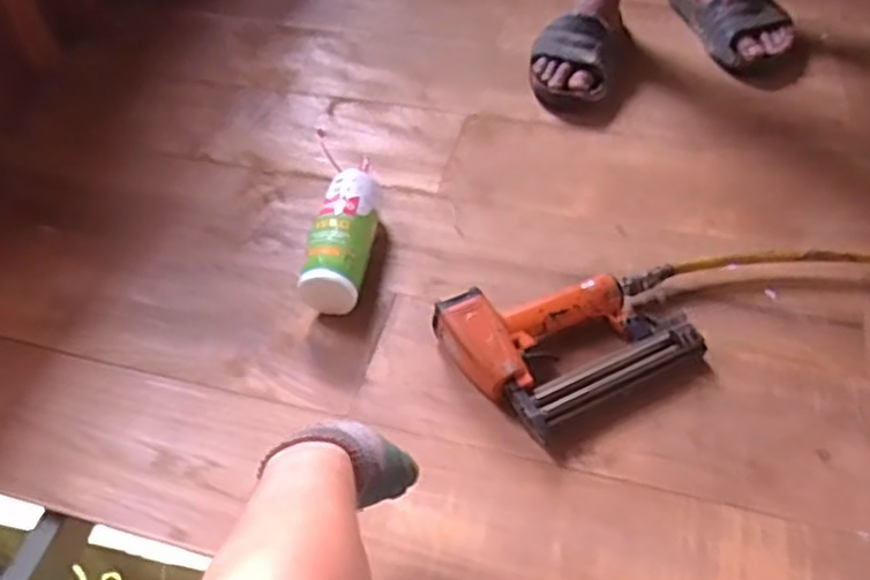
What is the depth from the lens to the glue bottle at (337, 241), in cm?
88.9
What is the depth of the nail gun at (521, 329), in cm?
79.4
